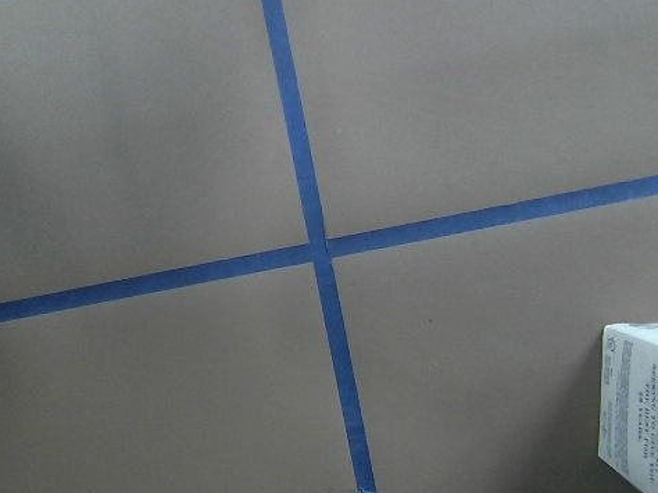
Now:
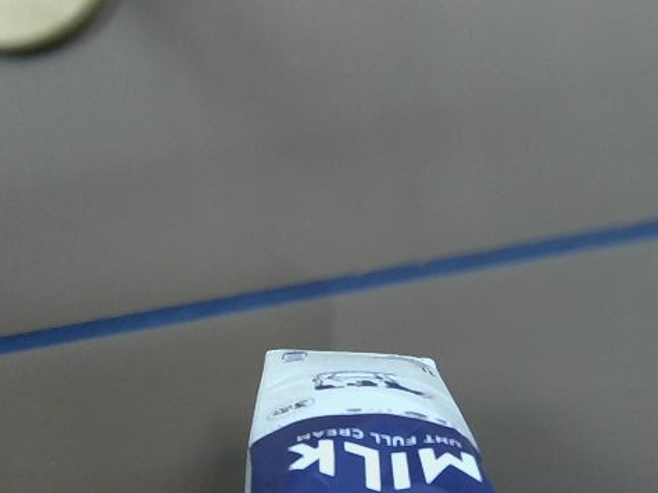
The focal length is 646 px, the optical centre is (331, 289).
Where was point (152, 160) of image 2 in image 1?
[557, 33]
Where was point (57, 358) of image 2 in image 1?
[446, 251]
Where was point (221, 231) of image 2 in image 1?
[630, 108]
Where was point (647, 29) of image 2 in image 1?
out of view
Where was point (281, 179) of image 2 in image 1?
out of view
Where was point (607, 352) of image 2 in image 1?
out of view
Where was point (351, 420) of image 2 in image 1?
out of view
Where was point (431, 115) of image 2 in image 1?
out of view
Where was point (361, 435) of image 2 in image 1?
out of view
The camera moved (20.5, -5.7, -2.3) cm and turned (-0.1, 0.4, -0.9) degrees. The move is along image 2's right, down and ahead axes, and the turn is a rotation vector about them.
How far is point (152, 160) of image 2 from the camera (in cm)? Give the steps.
In image 1: (557, 33)
Lens distortion: small
Corrected for the turn = (557, 33) rotated by (0.1, -0.4, 0.9) degrees = (556, 36)
Disparity in x = 556 - 152 = 404 px
Pixels from centre = 556 - 331 = 225 px
Depth = (focal length * move right - pixels from centre * move ahead) / disparity = (646 * 20.5 - 225 * (-2.3)) / 404 = (13243 - (-517.5)) / 404 = 13760.5 / 404 = 34.1 cm
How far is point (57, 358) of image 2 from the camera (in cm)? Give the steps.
In image 1: (446, 251)
Lens distortion: small
Corrected for the turn = (446, 251) rotated by (0.1, -0.4, 0.9) degrees = (442, 252)
Disparity in x = 442 - 57 = 385 px
Pixels from centre = 442 - 331 = 111 px
Depth = (focal length * move right - pixels from centre * move ahead) / disparity = (646 * 20.5 - 111 * (-2.3)) / 385 = (13243 - (-255.3)) / 385 = 13498.3 / 385 = 35.1 cm
